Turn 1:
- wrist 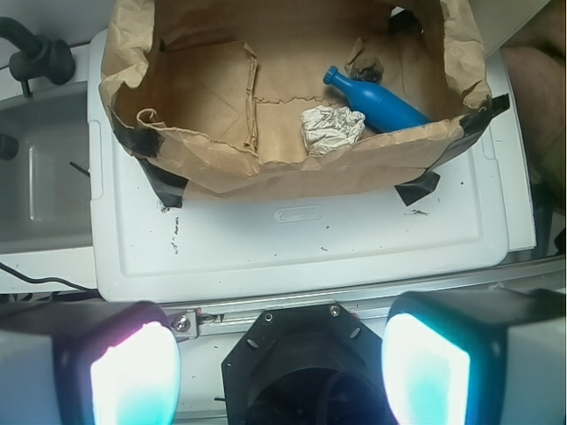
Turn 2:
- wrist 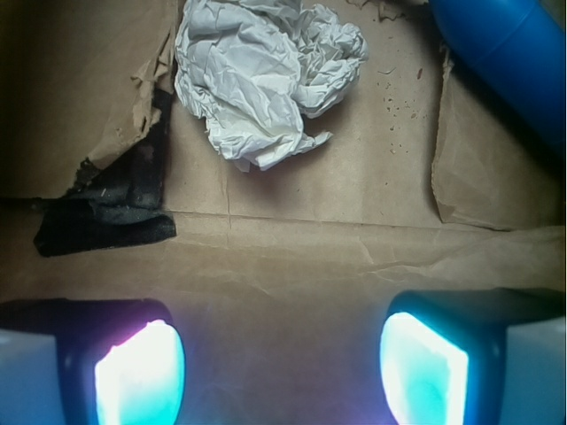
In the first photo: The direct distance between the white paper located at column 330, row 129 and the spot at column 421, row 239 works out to 13.8 centimetres.
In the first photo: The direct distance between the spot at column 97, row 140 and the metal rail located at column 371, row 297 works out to 31.6 centimetres.
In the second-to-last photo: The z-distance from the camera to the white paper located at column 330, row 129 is 27.7 centimetres.
